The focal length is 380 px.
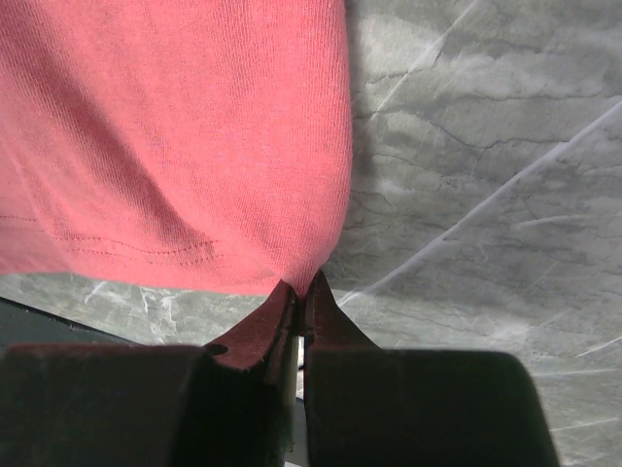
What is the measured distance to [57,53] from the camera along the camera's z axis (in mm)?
107

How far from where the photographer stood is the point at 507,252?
120 millimetres

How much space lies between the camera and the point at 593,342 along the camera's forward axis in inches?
5.40

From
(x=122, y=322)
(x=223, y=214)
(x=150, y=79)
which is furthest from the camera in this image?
(x=122, y=322)

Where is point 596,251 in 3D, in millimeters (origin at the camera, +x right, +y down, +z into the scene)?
(82, 6, 111)

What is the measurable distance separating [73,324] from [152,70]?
208 millimetres

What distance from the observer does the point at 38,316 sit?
0.809ft

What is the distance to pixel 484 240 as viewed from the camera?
0.119 meters

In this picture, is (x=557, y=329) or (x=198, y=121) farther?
(x=557, y=329)

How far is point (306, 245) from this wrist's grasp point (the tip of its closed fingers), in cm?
2.5

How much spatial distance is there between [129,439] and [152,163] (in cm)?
11.2

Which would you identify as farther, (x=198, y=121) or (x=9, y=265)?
(x=9, y=265)

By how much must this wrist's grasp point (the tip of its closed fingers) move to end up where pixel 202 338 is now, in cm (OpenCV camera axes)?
(-5.9, 4.1, 6.2)

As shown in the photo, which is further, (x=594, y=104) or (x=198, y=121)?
(x=198, y=121)

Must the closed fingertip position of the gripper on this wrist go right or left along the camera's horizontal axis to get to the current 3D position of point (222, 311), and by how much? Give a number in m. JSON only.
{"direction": "left", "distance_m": 0.042}

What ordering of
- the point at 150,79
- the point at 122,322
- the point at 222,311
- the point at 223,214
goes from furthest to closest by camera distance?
the point at 122,322 → the point at 222,311 → the point at 223,214 → the point at 150,79

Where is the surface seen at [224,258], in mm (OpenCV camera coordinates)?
(-37, 10, 150)

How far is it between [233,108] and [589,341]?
146 mm

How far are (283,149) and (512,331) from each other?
10.9cm

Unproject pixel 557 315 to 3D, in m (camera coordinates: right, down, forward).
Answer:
(0.084, 0.029, 0.132)

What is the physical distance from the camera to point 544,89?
8.6cm

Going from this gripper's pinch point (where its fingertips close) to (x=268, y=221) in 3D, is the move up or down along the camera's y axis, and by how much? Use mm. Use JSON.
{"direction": "up", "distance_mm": 22}

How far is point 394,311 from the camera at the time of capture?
15.3 cm

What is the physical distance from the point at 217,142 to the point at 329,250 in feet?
0.166

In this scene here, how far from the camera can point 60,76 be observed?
0.111m

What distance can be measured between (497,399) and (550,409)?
0.181m

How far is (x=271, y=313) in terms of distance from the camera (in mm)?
98
